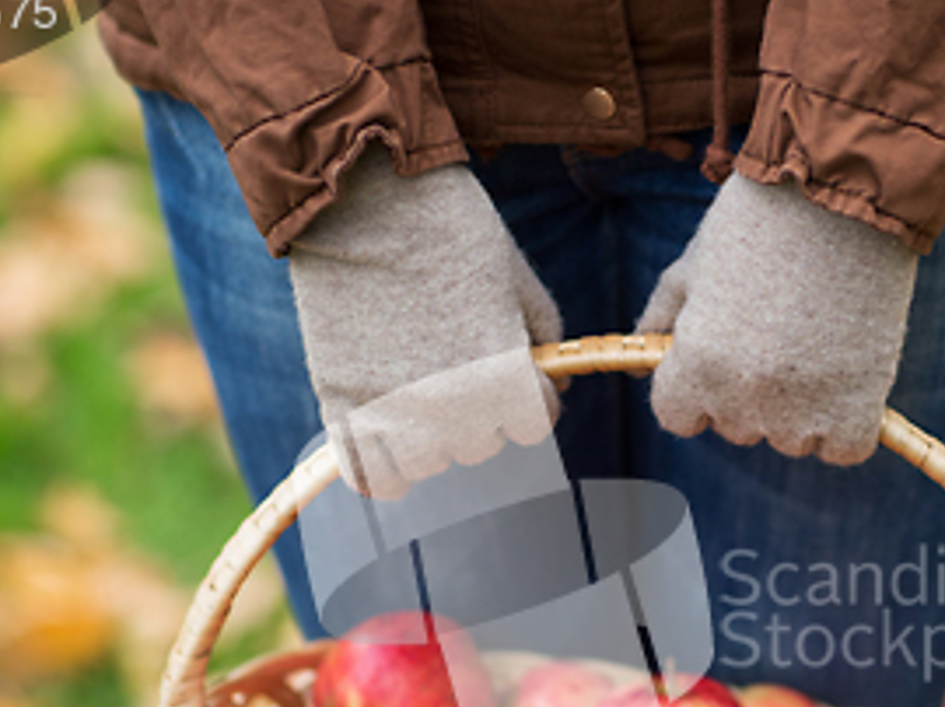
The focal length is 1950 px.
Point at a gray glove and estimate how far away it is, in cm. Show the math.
Pixel: (421, 327)
Edges: (386, 152), (446, 467)
Size in the image = √((446 − 386)² + (467 − 152)²) = 321 px
True size ≈ 11.6 cm
Distance from the camera = focal length × true size ÷ size in the image = 1950 × 11.6 ÷ 321 = 70.5 cm
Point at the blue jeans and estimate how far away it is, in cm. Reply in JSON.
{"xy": [750, 505], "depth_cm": 85.5}
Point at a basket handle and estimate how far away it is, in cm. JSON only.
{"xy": [645, 358], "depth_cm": 72.1}
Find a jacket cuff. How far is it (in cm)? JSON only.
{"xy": [855, 159], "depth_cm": 67.2}
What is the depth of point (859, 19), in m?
0.66
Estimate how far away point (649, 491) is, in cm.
90.2
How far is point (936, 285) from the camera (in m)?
0.78
